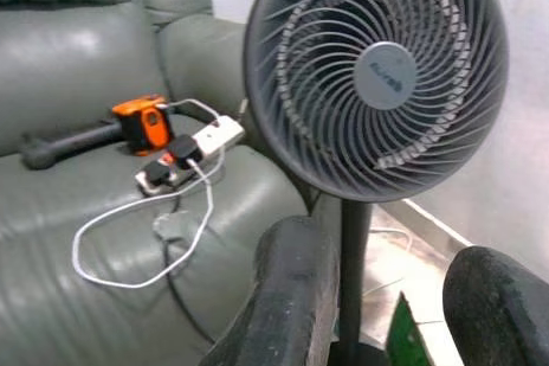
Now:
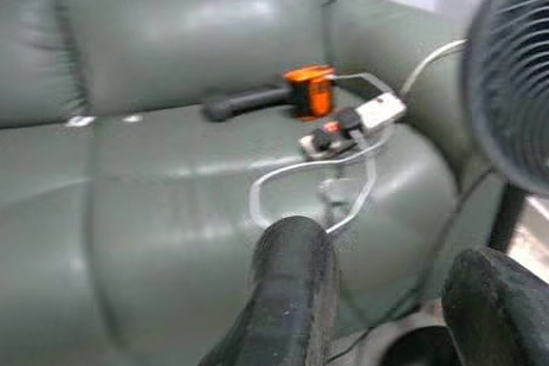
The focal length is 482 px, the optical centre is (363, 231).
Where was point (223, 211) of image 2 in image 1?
[38, 269]
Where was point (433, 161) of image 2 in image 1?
[277, 180]
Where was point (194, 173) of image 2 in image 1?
[10, 231]
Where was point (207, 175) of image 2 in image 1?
[26, 232]
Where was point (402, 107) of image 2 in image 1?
[240, 128]
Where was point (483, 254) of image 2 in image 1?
on the gripper
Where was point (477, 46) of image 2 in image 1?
[252, 56]
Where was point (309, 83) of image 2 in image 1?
[140, 115]
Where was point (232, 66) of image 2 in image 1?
[54, 107]
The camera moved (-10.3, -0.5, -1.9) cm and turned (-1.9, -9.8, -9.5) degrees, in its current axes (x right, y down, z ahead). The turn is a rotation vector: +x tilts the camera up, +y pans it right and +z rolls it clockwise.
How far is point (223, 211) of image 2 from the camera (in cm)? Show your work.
In image 1: (38, 269)
Lens distortion: small
Without the rotation = (38, 269) rotated by (1.9, 9.8, 9.5) degrees = (146, 208)
Parallax in x = 146 - 223 = -77 px
Pixels from centre = 146 - 363 = -217 px
Depth = (focal length * move right - pixels from centre * move ahead) / parallax = (482 * (-10.3) - (-217) * (-1.9)) / (-77) = (-4964.6 - 412.3) / (-77) = -5376.9 / (-77) = 69.8 cm
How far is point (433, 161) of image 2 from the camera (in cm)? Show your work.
In image 1: (277, 180)
Lens distortion: small
Without the rotation = (277, 180) rotated by (1.9, 9.8, 9.5) degrees = (371, 158)
Parallax in x = 371 - 433 = -62 px
Pixels from centre = 371 - 363 = 8 px
Depth = (focal length * move right - pixels from centre * move ahead) / parallax = (482 * (-10.3) - 8 * (-1.9)) / (-62) = (-4964.6 - (-15.2)) / (-62) = -4949.4 / (-62) = 79.8 cm
